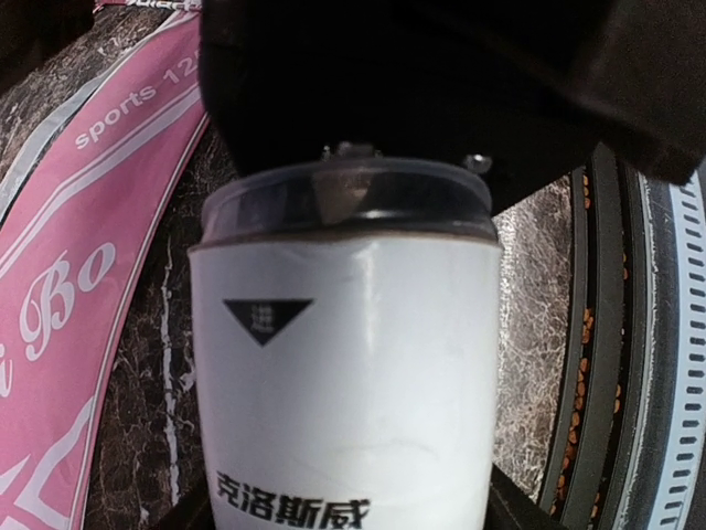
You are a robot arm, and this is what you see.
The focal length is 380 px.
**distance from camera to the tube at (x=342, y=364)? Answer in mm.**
49 millimeters

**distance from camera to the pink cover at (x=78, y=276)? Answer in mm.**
205 millimeters

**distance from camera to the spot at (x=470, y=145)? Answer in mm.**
54 millimeters

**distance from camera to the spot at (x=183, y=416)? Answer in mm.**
189 millimeters

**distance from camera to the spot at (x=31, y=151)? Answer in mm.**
248 millimeters

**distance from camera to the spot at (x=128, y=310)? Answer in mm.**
208 millimeters

